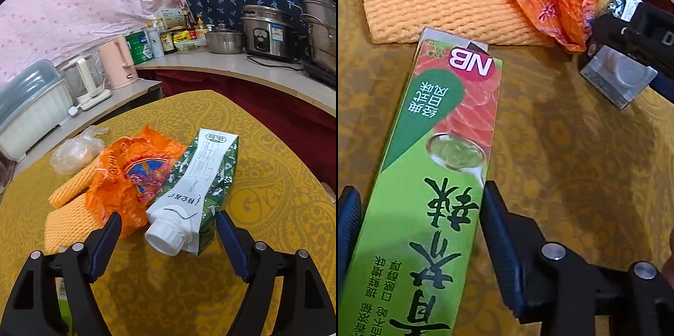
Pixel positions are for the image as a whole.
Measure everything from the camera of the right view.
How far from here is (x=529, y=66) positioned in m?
0.204

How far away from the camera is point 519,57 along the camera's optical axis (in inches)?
7.94

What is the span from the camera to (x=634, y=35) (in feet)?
0.416

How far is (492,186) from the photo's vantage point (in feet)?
0.381

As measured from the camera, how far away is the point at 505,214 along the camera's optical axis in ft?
0.331

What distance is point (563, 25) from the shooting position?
200mm

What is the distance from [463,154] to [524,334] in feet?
0.310

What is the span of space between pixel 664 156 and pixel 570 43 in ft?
0.419

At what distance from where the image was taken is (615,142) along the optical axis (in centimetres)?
22.2

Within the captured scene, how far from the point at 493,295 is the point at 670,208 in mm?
166

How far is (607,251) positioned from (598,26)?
13.4cm

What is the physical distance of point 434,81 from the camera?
0.399 ft

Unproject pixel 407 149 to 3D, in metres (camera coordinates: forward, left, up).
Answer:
(0.107, 0.034, 0.006)

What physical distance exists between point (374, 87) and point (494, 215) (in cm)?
9.2

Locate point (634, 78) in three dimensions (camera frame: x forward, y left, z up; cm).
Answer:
(20.8, -9.4, 5.7)

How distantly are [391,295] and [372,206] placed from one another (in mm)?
29

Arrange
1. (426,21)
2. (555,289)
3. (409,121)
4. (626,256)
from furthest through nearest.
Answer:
(626,256)
(426,21)
(409,121)
(555,289)

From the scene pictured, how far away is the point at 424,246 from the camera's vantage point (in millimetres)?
99

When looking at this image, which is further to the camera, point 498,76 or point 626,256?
point 626,256

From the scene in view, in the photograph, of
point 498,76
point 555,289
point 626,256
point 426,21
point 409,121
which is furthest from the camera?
point 626,256

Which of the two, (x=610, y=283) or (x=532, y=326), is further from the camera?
(x=532, y=326)

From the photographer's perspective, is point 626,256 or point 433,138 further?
point 626,256

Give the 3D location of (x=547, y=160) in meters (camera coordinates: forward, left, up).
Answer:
(0.183, -0.024, 0.004)
